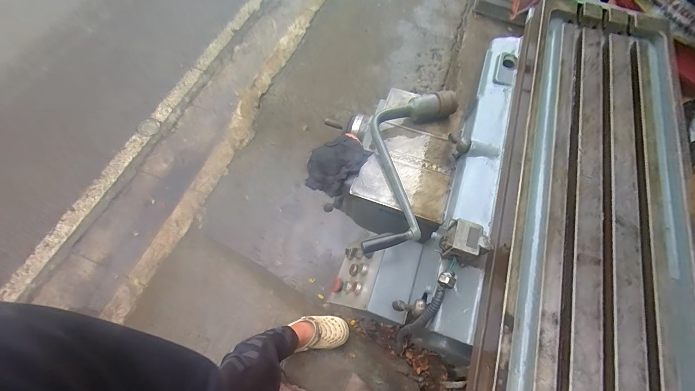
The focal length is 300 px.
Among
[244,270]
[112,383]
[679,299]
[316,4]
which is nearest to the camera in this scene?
[112,383]

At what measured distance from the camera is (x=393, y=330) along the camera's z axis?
4.362 feet

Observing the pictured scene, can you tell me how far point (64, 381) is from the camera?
0.156m

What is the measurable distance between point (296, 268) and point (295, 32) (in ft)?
5.241

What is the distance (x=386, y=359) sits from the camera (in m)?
1.227

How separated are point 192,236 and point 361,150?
1.354m

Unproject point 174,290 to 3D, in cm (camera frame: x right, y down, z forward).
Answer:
(-86.0, 47.3, 148.3)

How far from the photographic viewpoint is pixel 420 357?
1.283m

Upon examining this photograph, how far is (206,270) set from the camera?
1.528 m

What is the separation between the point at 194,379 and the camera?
0.291m

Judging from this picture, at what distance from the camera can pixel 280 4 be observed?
236.2 centimetres

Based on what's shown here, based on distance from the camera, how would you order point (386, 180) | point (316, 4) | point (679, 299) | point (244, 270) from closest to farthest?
1. point (679, 299)
2. point (386, 180)
3. point (244, 270)
4. point (316, 4)

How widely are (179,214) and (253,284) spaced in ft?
2.472

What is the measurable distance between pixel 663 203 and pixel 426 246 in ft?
1.239

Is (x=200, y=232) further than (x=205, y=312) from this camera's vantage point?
Yes

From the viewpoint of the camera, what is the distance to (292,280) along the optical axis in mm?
1486

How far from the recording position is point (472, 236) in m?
0.434

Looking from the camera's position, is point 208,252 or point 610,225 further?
point 208,252

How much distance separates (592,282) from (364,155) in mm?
430

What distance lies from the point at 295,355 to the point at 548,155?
112.2 centimetres

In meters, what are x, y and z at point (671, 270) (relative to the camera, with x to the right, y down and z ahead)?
(0.432, 0.100, 0.398)

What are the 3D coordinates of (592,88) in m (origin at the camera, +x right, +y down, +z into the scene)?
(0.433, -0.189, 0.527)

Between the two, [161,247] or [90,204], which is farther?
[90,204]
